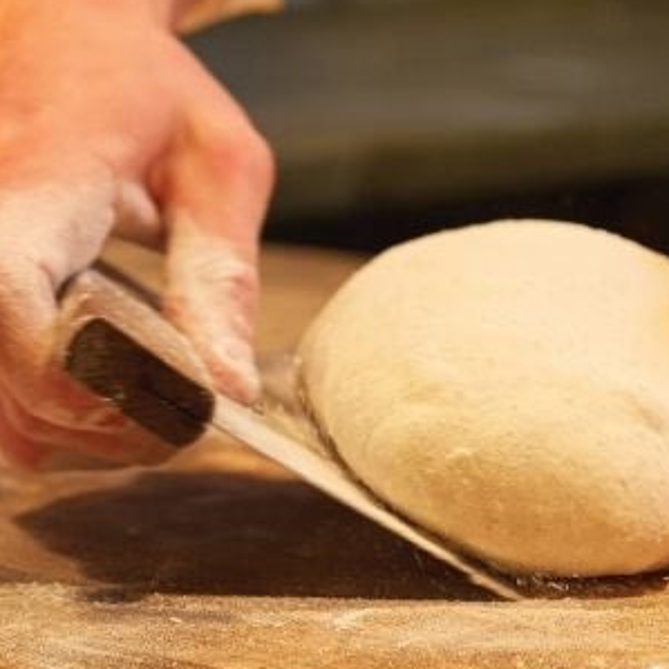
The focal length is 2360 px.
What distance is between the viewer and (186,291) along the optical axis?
107 centimetres

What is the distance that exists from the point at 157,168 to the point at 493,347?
24 cm

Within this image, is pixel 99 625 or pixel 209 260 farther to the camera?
pixel 209 260

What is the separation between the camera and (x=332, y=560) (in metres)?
0.97

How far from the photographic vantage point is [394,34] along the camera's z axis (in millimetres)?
2580

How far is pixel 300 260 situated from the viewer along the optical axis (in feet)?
5.12

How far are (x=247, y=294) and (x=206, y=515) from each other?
10 cm

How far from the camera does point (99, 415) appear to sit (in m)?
1.00

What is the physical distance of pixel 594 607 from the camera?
0.91 m

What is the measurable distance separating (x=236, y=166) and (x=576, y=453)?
27 centimetres

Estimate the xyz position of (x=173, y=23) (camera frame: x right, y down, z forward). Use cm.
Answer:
(-9, -17, 131)

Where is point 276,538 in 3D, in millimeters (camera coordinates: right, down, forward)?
(-25, 87, 1006)

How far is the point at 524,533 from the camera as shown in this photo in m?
0.93

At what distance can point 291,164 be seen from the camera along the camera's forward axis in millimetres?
1866

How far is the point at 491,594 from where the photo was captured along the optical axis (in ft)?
3.04

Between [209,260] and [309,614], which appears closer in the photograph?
[309,614]

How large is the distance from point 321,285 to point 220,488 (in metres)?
0.41

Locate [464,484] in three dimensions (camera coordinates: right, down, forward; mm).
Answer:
(51, 59, 932)

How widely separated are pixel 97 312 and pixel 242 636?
15cm

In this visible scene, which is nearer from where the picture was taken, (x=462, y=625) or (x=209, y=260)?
(x=462, y=625)

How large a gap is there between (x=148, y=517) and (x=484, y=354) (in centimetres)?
18
